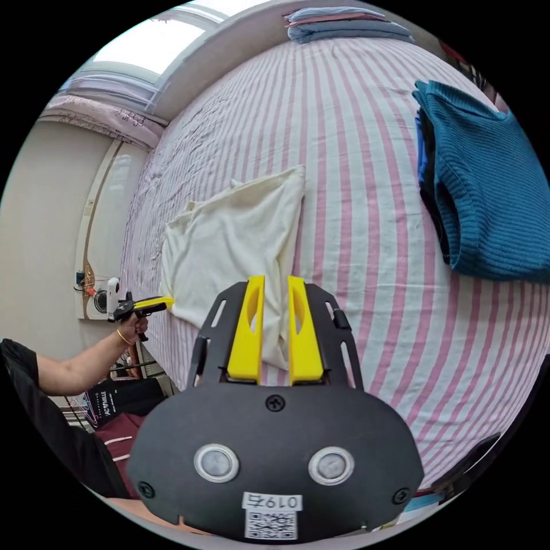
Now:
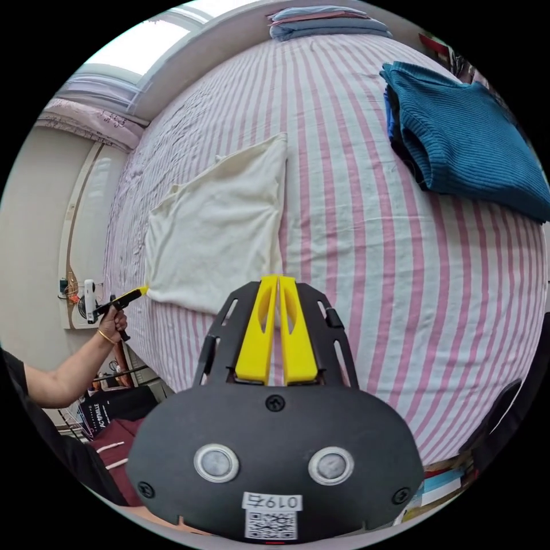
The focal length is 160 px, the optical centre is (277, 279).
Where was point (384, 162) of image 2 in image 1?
[409, 214]
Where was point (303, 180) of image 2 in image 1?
[319, 227]
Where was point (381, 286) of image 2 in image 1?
[381, 352]
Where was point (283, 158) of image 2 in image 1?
[298, 198]
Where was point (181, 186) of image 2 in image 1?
[197, 205]
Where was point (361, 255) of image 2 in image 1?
[368, 320]
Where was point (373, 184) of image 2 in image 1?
[393, 242]
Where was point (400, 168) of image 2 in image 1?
[426, 223]
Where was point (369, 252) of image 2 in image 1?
[375, 318]
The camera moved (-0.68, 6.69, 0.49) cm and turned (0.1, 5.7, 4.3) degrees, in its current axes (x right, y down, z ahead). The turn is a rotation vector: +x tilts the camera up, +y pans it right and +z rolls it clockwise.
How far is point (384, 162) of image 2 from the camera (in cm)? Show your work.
Same point in image 1: (409, 214)
Lens distortion: too large to triangulate
Depth by eye ≈ 14.6 cm
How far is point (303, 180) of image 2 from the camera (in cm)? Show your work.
Same point in image 1: (319, 227)
Lens distortion: too large to triangulate
Depth by eye ≈ 19.7 cm
